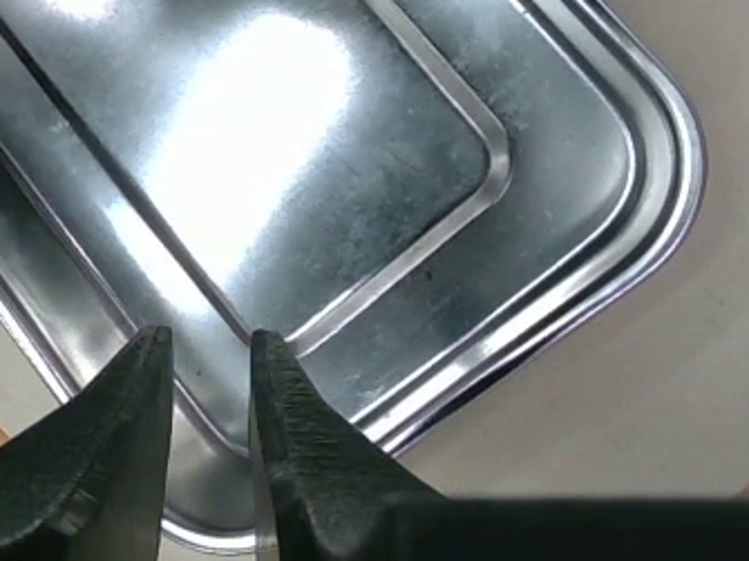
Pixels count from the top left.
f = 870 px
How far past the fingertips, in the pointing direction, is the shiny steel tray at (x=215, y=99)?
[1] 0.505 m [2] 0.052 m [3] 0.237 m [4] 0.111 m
[4]
